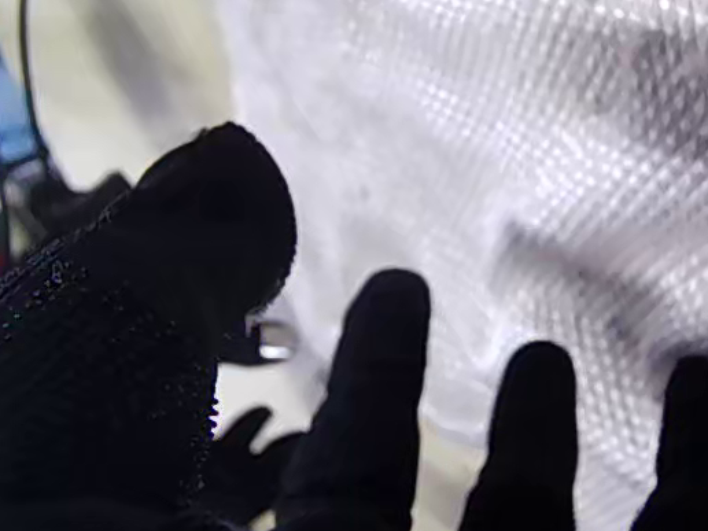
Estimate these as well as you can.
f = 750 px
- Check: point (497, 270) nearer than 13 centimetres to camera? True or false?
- False
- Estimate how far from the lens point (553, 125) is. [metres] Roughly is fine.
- 0.16 metres, roughly.
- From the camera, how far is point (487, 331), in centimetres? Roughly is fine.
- About 23 centimetres.
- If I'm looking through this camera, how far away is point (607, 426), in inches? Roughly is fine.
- Somewhere near 8 inches.
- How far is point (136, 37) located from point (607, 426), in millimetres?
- My estimate is 297 millimetres.
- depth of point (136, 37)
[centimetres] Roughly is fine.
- Its depth is about 38 centimetres.
